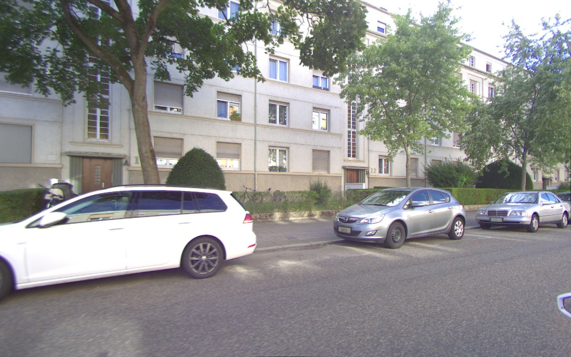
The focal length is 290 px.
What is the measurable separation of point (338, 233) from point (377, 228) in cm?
159

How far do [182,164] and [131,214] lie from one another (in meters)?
8.23

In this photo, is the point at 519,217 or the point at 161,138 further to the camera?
the point at 161,138

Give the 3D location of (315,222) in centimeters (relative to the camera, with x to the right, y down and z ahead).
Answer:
(101, 149, 1081)

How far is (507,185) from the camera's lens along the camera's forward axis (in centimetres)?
2464

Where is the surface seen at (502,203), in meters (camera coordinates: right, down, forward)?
(7.65, 0.78, 10.44)

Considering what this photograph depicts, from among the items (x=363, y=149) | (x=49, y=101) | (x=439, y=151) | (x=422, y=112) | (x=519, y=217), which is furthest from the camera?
(x=439, y=151)

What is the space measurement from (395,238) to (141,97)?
7961 millimetres

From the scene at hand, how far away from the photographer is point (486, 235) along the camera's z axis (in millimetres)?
8498

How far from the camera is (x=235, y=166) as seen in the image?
18871 millimetres

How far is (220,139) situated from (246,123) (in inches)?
77.0

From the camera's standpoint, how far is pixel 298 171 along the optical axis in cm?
2095

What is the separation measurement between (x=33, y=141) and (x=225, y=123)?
9.38m

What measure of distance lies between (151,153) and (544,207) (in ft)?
46.0

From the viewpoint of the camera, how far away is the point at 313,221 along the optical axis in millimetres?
10950

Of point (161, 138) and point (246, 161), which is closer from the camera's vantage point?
point (161, 138)

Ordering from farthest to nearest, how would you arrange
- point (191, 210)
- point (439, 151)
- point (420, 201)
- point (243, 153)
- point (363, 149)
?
1. point (439, 151)
2. point (363, 149)
3. point (243, 153)
4. point (420, 201)
5. point (191, 210)

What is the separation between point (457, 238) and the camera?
7.84m

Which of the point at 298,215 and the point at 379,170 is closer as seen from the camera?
the point at 298,215

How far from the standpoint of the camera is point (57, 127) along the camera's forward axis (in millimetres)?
14224

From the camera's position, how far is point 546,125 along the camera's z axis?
2079cm

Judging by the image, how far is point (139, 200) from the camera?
4.46 metres

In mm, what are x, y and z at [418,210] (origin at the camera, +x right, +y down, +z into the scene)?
(3409, 749, 7644)
